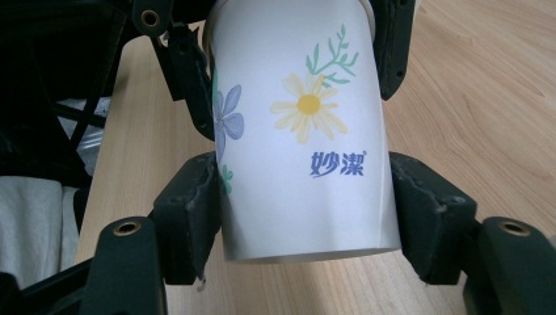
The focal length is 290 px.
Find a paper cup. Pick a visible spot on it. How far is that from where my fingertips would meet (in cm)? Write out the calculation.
Where the fingertips would meet: at (299, 179), depth ≈ 11.2 cm
Paper cup: at (310, 209), depth ≈ 6.8 cm
Forward = object depth - fingertip depth = 6.8 - 11.2 = -4.4 cm
Right of the fingertips ≈ -0.1 cm
Down from the fingertips ≈ 0.4 cm
Straight-line distance = √(forward² + right² + down²) = √((-4.4)² + (-0.1)² + 0.4²) = 4.4 cm
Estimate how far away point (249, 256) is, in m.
0.071
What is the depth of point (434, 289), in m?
0.168
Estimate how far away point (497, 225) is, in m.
0.064
